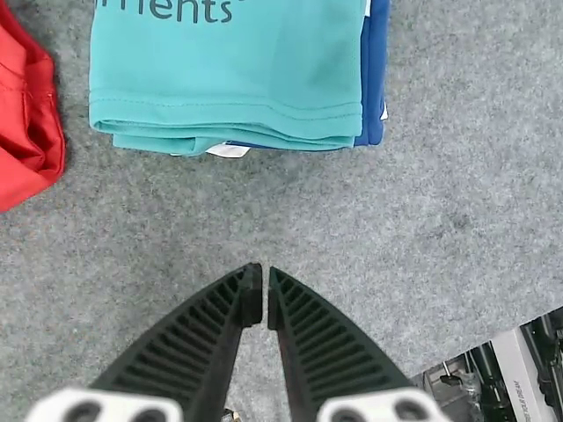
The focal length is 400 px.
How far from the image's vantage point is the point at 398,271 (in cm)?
30.1

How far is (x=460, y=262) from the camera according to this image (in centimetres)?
30.9

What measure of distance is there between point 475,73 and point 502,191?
92mm

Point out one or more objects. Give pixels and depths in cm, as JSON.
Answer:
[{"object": "teal shirt", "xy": [230, 71], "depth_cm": 21.3}, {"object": "blue shirt", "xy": [377, 71], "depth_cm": 22.2}]

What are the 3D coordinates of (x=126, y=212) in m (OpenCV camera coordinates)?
(-0.107, 0.000, 0.260)

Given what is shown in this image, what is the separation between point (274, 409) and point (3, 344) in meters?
0.188

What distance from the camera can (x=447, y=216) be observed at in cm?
30.2

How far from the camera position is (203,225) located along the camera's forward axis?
27.0cm

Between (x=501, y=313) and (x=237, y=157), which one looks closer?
(x=237, y=157)

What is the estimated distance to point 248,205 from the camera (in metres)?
0.274

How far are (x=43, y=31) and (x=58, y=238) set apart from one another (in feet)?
0.419

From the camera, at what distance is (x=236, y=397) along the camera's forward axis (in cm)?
28.9

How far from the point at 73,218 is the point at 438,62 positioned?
27.1cm

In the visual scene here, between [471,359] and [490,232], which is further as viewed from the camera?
[471,359]

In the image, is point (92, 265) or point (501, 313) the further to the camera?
point (501, 313)

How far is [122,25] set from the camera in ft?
0.677

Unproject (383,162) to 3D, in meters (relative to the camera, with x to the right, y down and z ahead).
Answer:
(0.068, -0.036, 0.288)

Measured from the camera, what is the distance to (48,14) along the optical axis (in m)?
0.239
